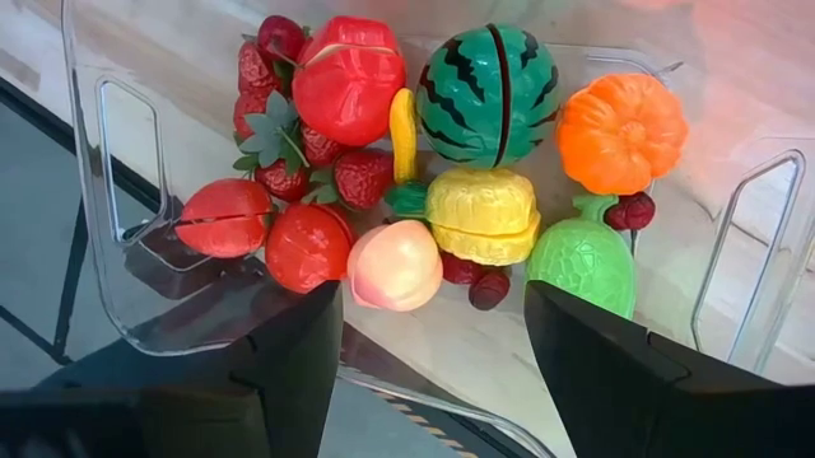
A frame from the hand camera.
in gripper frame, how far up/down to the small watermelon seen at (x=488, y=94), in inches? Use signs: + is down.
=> -1.9
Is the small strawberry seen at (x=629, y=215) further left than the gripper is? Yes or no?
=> No
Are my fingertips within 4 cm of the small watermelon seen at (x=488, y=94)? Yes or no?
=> No
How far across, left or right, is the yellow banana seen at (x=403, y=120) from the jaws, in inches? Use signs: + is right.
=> -0.5
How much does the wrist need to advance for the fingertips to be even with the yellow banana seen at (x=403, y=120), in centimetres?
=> 10.0
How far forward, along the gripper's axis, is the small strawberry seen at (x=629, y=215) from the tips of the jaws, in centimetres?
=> 8.4
